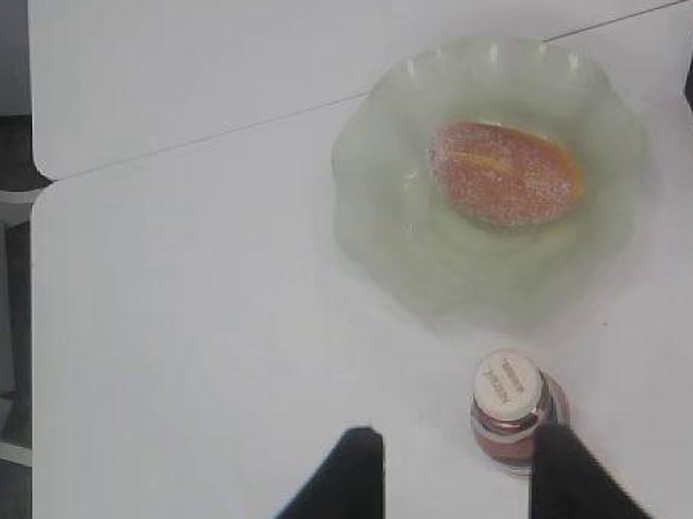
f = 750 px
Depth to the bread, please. Depth: 50.5 cm.
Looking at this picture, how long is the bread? 11.0 cm end to end.
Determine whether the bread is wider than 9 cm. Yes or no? No.
